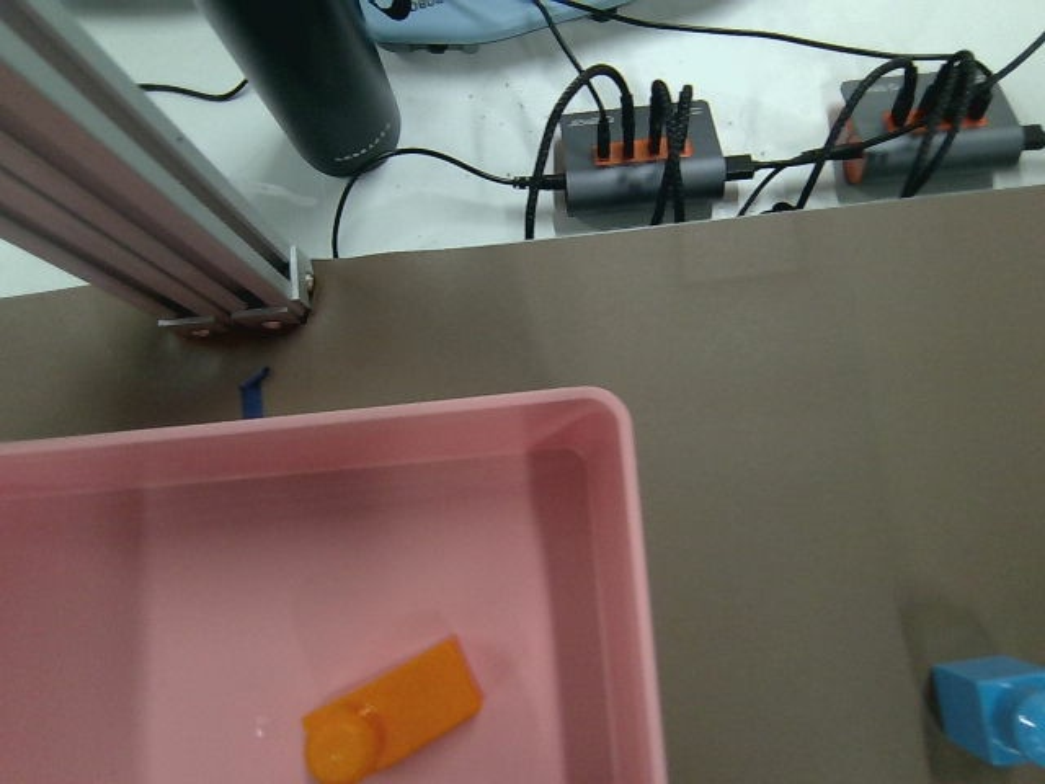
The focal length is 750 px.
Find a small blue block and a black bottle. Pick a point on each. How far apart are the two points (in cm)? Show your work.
Small blue block: pixel (995, 727), depth ≈ 28.7 cm
Black bottle: pixel (311, 84), depth ≈ 39.6 cm
Difference across the image ≈ 41.1 cm
Depth difference = 39.6 - 28.7 = 10.9 cm
Distance = √(difference across the image² + depth difference²) = √(41.1² + 10.9²) = 42.5 cm
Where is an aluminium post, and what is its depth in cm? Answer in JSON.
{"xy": [147, 229], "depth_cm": 25.2}
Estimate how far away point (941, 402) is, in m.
0.346
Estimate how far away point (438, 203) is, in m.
0.486
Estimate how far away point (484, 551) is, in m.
0.342
